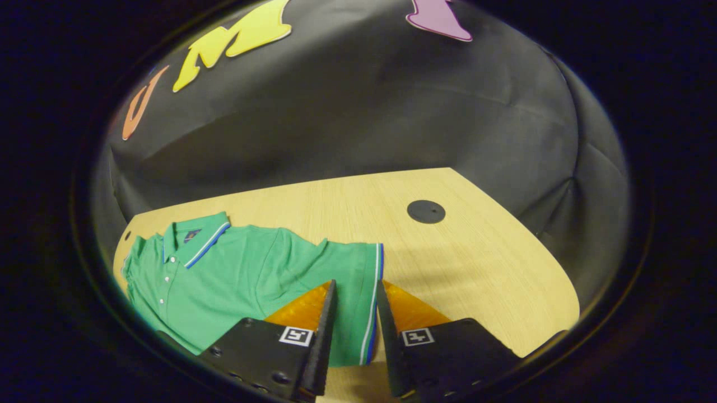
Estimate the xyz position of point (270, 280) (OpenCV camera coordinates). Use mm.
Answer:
(-90, 83, 149)

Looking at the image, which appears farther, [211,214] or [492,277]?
[211,214]

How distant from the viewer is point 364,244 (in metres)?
0.188

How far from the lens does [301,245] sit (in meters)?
0.191

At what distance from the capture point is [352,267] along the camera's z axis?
0.538 feet

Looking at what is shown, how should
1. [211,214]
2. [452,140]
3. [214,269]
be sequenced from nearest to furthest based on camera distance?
[214,269], [211,214], [452,140]

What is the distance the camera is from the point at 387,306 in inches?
3.95

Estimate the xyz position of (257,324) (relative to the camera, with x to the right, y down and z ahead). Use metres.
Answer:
(-0.053, 0.068, 0.061)

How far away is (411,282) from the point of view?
0.475 feet

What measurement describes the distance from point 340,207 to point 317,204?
0.037m

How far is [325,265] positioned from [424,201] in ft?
0.546

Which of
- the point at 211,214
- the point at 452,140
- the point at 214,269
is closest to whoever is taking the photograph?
the point at 214,269

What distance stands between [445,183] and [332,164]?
0.700 feet

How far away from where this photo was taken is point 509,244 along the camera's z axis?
0.162 metres

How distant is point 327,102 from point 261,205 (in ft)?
0.739

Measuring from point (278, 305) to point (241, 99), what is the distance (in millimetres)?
357

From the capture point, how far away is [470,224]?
0.200m

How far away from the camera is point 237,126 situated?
0.807 feet

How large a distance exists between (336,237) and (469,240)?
0.156 metres

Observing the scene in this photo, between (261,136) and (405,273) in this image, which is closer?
(405,273)

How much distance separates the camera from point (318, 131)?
0.945 ft

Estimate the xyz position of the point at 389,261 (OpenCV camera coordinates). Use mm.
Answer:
(29, 61, 169)

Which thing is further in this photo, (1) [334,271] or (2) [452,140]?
(2) [452,140]
